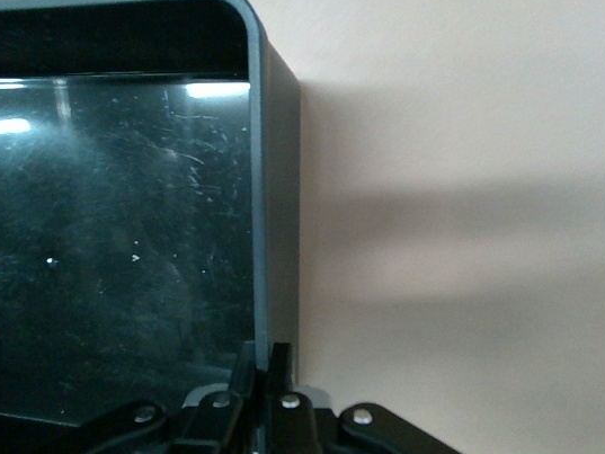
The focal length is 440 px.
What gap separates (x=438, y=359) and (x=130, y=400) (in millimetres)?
194

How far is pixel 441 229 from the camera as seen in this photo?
242mm

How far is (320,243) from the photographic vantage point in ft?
0.826

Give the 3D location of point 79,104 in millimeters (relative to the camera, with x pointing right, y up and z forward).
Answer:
(-126, 69, 241)

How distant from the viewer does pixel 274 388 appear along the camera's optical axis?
12.9 cm

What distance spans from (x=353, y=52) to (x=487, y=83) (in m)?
0.072

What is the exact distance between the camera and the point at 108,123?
0.240m

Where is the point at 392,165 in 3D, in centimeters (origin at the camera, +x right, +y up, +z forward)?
(4.9, 3.4, 23.8)

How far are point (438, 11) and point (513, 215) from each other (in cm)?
11.5

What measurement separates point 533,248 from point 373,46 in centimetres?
13.9

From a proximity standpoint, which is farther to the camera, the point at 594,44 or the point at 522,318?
the point at 522,318

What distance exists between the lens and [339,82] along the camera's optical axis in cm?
23.2

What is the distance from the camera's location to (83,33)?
14.7 centimetres

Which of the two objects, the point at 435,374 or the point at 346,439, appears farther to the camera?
the point at 435,374

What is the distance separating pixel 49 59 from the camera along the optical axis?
19.2cm

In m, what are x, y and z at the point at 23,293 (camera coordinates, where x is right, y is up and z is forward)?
(-0.178, -0.042, 0.276)

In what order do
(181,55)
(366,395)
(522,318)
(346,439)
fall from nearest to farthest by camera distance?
(346,439)
(181,55)
(522,318)
(366,395)

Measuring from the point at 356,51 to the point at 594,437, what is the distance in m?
0.259

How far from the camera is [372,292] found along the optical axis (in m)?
0.254

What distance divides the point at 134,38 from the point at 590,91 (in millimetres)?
218

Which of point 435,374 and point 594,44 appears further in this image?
point 435,374

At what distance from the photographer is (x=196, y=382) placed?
26.9 cm

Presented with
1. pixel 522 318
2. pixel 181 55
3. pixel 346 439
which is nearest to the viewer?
pixel 346 439
